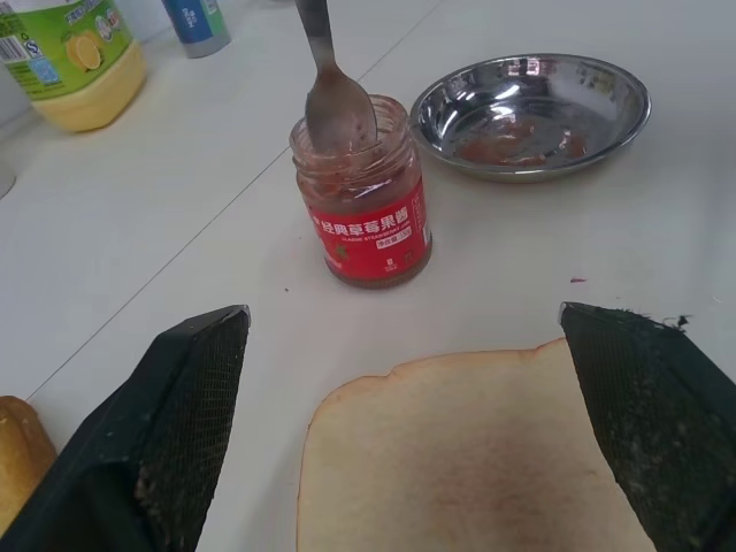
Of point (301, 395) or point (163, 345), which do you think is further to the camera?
point (301, 395)

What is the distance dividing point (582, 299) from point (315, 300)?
126mm

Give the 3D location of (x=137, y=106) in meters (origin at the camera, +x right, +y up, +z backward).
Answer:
(-0.235, 0.179, -0.463)

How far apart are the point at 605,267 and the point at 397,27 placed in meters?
0.38

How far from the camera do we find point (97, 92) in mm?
418

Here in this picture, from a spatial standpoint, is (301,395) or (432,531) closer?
(432,531)

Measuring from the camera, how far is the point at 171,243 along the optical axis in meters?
0.29

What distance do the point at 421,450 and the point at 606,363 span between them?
90 millimetres

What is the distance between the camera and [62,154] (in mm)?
421

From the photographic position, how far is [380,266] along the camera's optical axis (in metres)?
0.21

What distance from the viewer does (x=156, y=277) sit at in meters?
0.27

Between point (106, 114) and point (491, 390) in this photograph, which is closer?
point (491, 390)

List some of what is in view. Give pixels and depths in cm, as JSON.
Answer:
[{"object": "round steel dish", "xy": [533, 112], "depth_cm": 30.5}, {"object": "spoon", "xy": [334, 92], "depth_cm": 17.6}]

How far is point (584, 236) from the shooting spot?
0.23 meters

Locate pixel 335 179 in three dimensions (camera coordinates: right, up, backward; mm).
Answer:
(-13, 41, -183)

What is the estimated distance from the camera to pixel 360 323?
8.59 inches

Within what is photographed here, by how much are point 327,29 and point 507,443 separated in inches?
6.23

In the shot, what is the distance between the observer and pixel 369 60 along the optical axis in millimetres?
432
